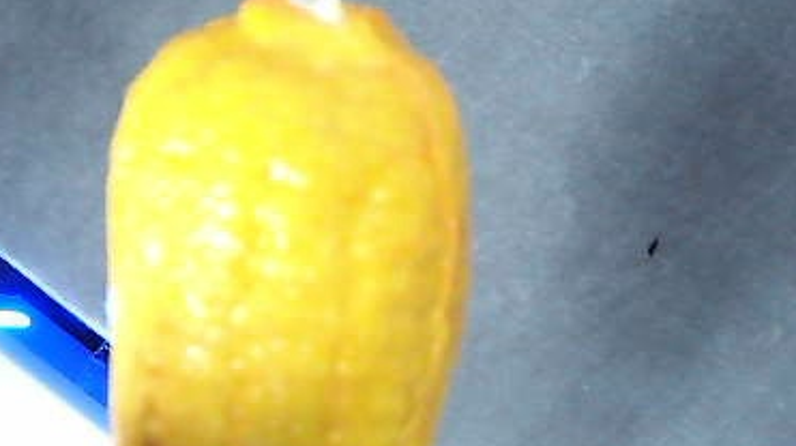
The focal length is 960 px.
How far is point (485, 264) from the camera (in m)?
0.323
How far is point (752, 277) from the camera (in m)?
0.314
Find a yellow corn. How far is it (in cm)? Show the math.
Location: (277, 432)
Opposite edges: (112, 395), (442, 399)
Size in the image = sqrt((442 - 112)^2 + (399 - 395)^2) = 330 px
Physical size: about 3.6 cm
Distance = focal length * physical size / size in the image = 960 * 3.6 / 330 = 10.5 cm
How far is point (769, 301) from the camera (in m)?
0.314
